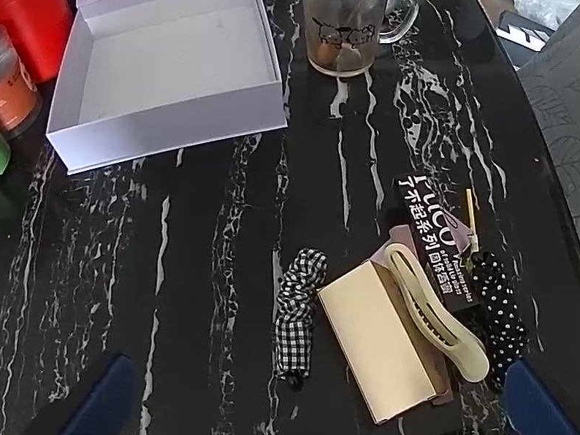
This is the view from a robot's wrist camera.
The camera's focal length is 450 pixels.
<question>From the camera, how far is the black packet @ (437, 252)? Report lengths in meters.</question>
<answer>Approx. 0.317m.</answer>
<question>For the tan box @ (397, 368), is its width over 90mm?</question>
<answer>Nope.</answer>
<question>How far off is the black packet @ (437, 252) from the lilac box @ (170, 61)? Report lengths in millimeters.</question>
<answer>Approx. 359mm.</answer>
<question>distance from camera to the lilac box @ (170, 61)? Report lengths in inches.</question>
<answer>Approx. 18.4in.</answer>
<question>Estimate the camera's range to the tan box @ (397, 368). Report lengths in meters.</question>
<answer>Approx. 0.266m.</answer>
